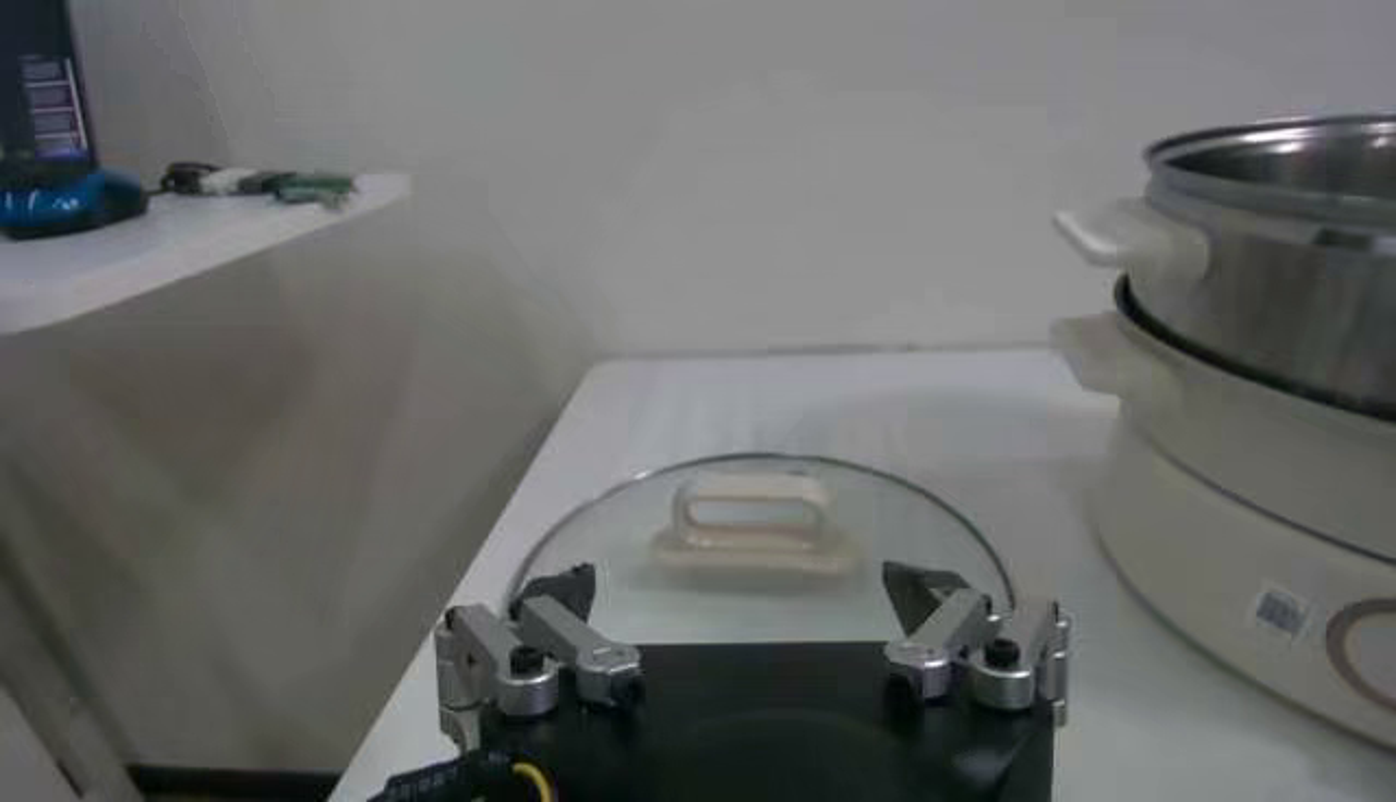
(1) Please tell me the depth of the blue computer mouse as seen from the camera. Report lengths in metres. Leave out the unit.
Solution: 0.429
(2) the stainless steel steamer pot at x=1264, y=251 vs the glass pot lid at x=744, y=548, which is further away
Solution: glass pot lid
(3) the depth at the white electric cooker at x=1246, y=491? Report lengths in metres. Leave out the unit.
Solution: 0.301
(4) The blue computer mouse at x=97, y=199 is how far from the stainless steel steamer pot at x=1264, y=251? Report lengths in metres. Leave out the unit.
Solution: 0.606
